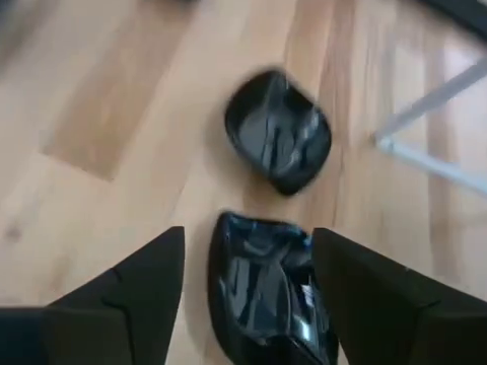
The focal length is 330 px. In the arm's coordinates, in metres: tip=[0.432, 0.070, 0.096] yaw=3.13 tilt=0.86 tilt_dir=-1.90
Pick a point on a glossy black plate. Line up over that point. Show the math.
Glossy black plate: pixel (279, 132)
Where the gripper would land: (176, 282)
Error right in the image: about 0.062 m
Error up in the image: about 0.104 m
Image right, in the arm's axes = (cos(yaw), sin(yaw)) = (cos(3.13), sin(3.13)) = (-1.000, 0.012)
Image up, in the arm's axes = (-sin(yaw), cos(yaw)) = (-0.012, -1.000)
Move = error right * image right + error up * image up = 0.062 * (-1.000, 0.012) + 0.104 * (-0.012, -1.000) = (-0.063, -0.103) m
Target = tip + move = (0.432, 0.070) + (-0.063, -0.103) = (0.369, -0.033) m
Distance to move = sqrt((-0.063)^2 + (-0.103)^2) = 0.121 m
Lined up to begin with (within 0.02 m)? 0.121 >= 0.02, so no
